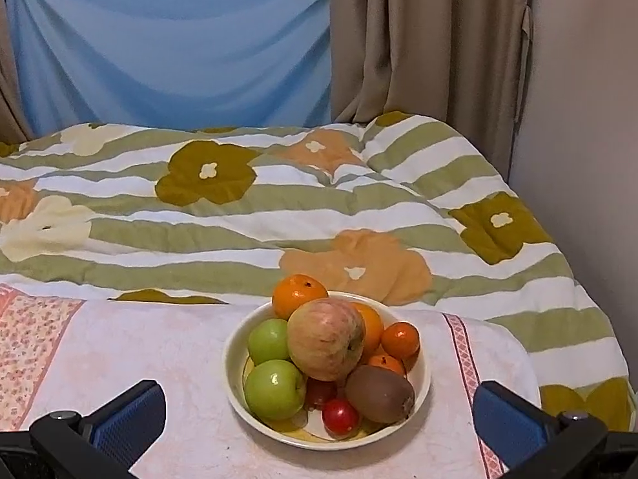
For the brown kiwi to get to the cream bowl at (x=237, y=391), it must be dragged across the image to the left.
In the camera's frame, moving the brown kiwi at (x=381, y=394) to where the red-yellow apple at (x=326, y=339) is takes 46 millimetres to the left, 47 millimetres up and 3 millimetres back.
